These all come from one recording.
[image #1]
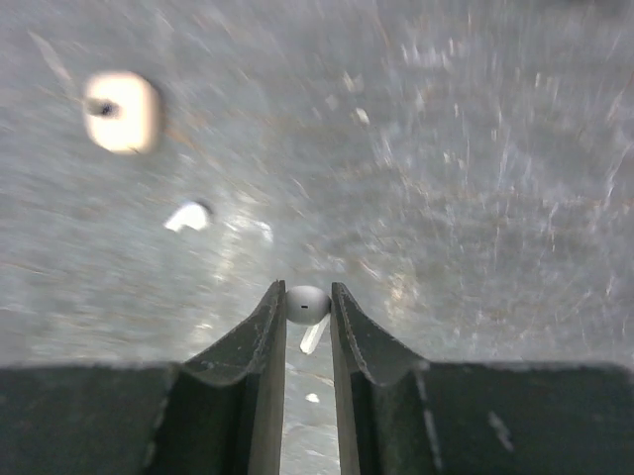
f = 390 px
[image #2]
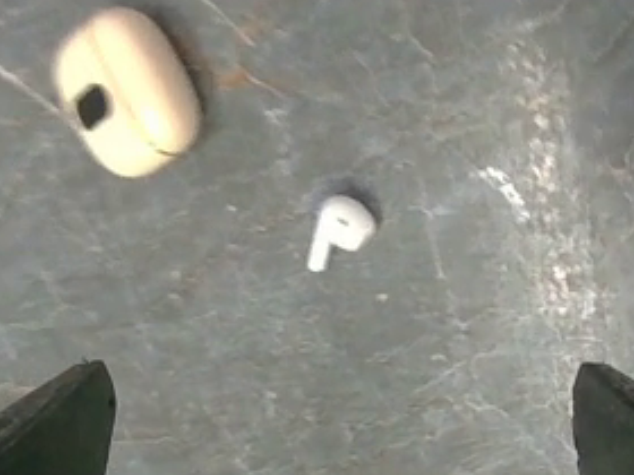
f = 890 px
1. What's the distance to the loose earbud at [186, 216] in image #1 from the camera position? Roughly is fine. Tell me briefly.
The depth of the loose earbud at [186, 216] in image #1 is 0.27 m.
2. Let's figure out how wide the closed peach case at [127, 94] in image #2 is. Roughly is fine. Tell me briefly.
The true width of the closed peach case at [127, 94] in image #2 is 0.04 m.
